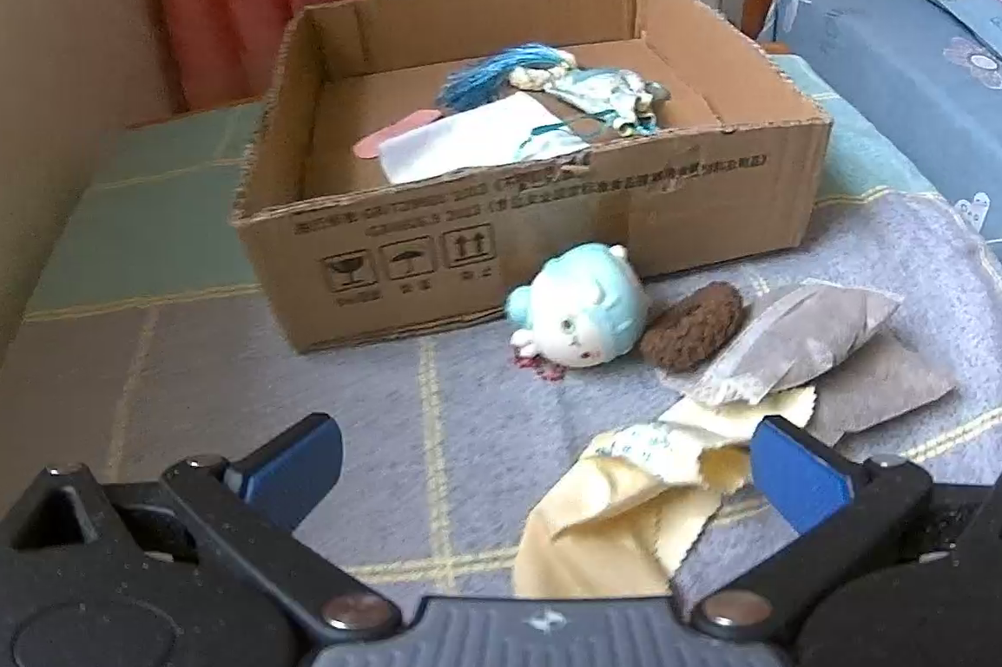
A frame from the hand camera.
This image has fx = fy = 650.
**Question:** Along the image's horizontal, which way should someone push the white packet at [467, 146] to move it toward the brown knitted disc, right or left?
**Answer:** right

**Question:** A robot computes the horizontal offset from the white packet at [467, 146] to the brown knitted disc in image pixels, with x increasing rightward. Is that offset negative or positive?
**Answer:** positive

